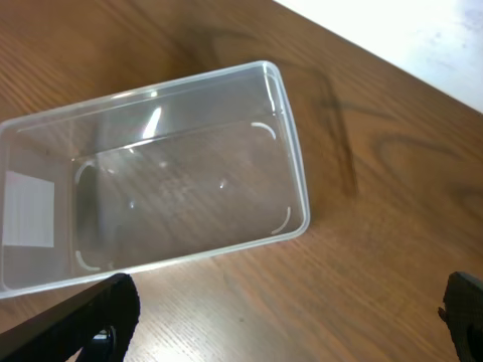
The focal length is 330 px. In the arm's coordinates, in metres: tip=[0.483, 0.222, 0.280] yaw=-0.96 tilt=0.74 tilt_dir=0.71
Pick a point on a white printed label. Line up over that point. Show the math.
White printed label: pixel (29, 196)
Where the gripper would land: (310, 287)
Error right in the picture ≈ -0.310 m
Error up in the picture ≈ 0.095 m
Picture right, in the arm's axes = (cos(yaw), sin(yaw)) = (cos(-0.96), sin(-0.96)) = (0.574, -0.819)
Picture up, in the arm's axes = (-sin(yaw), cos(yaw)) = (0.819, 0.574)
Move = error right × picture right + error up × picture up = -0.310 × (0.574, -0.819) + 0.095 × (0.819, 0.574) = (-0.100, 0.308) m
Goal = tip + move = (0.483, 0.222) + (-0.100, 0.308) = (0.383, 0.530) m
Distance to move = √((-0.100)² + 0.308²) = 0.324 m
Lined up before moving (within 0.02 m)? 0.324 ≥ 0.02, so no
